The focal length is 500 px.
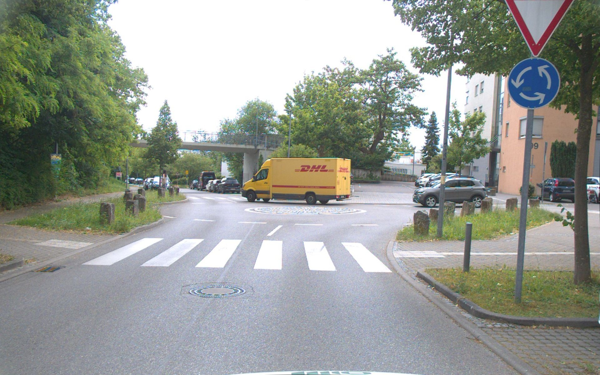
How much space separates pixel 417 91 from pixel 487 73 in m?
58.2

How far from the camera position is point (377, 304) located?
6.55m

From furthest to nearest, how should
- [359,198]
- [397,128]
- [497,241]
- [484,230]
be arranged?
[397,128]
[359,198]
[484,230]
[497,241]

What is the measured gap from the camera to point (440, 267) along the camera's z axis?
8.72 metres

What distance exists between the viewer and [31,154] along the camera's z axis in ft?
64.4

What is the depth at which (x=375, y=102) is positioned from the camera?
6808 cm

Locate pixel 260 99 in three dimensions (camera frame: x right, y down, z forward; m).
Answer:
(-6.32, -11.41, 71.05)

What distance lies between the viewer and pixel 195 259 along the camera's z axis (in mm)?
9516

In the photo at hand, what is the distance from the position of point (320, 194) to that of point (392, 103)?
120 feet

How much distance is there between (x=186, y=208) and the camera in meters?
24.5

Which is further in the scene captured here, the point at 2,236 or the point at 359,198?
the point at 359,198

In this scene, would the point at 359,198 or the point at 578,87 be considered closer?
the point at 578,87

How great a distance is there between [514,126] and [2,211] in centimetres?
4212

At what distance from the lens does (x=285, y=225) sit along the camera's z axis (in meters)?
16.7

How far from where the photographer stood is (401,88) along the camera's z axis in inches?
2586

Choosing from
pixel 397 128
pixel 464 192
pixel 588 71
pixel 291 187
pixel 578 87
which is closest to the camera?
pixel 588 71

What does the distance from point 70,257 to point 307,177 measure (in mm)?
21645

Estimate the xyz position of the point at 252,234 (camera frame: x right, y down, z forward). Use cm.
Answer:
(-145, 131, 1401)

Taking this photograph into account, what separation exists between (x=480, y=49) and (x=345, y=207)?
19574mm

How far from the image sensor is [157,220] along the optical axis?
1633 cm

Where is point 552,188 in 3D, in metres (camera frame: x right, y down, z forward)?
(16.49, 0.25, 33.58)

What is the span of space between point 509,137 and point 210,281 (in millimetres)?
45042

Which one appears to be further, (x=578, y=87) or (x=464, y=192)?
(x=464, y=192)
